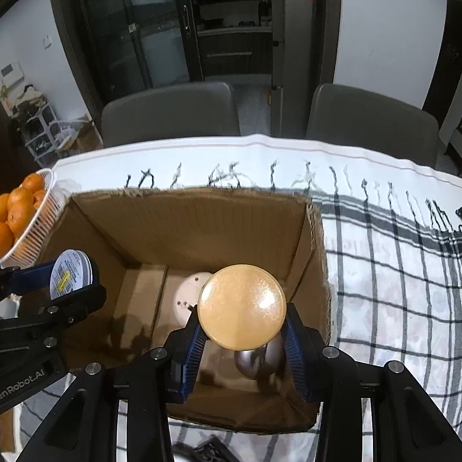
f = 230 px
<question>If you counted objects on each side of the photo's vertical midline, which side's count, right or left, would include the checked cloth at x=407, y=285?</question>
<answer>Right</answer>
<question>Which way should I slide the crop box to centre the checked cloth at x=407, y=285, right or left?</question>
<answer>Right</answer>
